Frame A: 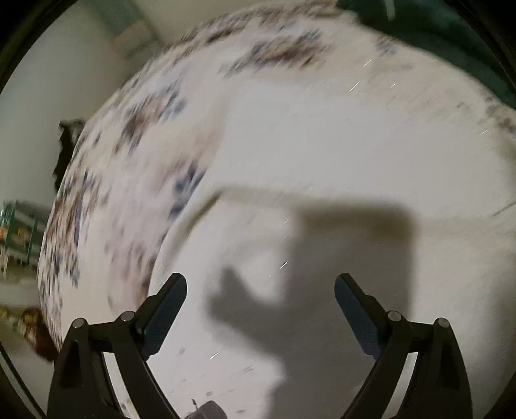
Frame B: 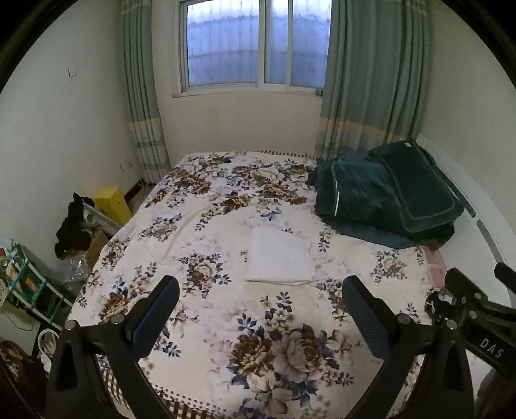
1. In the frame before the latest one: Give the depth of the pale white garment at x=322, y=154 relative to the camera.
approximately 211 mm
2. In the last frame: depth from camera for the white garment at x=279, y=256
approximately 810 mm
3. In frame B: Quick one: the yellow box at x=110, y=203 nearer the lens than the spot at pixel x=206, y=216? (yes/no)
no
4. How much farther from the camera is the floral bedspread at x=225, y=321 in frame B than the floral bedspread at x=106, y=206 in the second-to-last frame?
314 mm
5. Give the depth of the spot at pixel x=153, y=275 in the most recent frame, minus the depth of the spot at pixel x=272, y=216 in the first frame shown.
516 mm
